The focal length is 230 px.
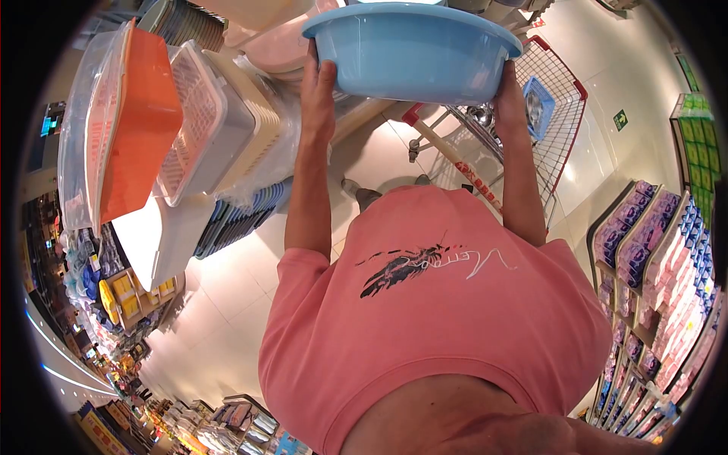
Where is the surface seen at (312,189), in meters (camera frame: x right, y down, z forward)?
(-0.094, -0.065, 0.338)

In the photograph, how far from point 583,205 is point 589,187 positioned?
15.8cm

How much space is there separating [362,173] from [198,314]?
244.8cm

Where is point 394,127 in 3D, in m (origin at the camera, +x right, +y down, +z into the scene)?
(0.121, -0.664, 1.359)

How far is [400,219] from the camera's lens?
379 mm

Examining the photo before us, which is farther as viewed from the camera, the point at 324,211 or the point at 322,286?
the point at 324,211

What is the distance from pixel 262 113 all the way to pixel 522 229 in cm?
63.9

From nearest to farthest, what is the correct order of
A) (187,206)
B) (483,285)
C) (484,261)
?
(483,285)
(484,261)
(187,206)

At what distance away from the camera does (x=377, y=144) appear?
1400 millimetres

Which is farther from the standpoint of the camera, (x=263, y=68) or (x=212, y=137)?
(x=263, y=68)

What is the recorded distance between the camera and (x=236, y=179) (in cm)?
65.3

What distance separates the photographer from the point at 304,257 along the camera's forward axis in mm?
371

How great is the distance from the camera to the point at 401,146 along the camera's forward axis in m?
1.389

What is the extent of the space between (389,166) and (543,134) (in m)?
0.932

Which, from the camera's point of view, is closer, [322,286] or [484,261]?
[484,261]

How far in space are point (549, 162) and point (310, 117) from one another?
862mm

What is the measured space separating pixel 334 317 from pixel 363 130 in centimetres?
133.9

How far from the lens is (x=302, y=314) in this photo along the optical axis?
0.850 feet

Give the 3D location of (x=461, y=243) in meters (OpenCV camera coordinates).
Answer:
(0.114, 0.014, 0.294)

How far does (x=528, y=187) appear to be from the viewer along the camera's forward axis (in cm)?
31.9

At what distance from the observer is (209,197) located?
1.902 feet

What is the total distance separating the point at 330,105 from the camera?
0.857ft

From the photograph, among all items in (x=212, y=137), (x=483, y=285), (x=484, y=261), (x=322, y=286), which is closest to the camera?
(x=483, y=285)
